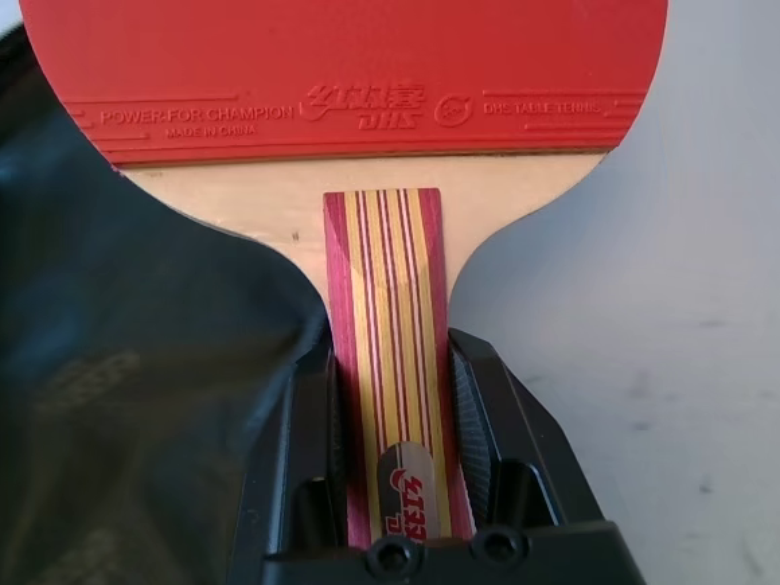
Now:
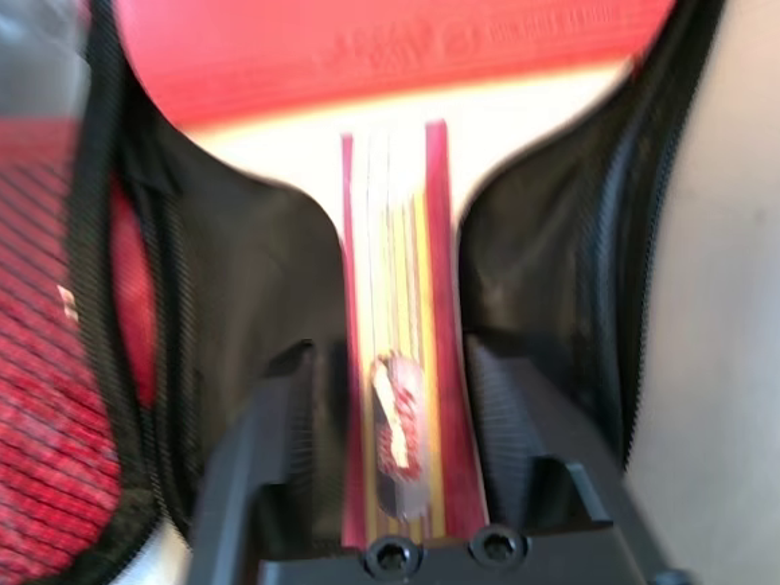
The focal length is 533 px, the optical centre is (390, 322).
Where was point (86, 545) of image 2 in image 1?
out of view
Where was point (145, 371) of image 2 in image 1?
out of view
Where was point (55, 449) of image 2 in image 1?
out of view
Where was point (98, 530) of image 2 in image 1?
out of view
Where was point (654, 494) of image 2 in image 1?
hidden
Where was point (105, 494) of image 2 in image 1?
out of view
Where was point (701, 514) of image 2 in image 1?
out of view
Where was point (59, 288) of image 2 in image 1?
out of view
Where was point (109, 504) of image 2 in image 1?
out of view
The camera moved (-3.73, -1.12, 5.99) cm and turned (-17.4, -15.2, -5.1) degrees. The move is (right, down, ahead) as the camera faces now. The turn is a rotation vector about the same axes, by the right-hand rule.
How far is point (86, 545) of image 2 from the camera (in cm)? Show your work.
Same point in image 1: out of view, so can't triangulate
Depth by eye ~ 14.1 cm
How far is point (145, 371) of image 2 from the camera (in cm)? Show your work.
Same point in image 1: out of view, so can't triangulate
Depth by eye ~ 14.0 cm
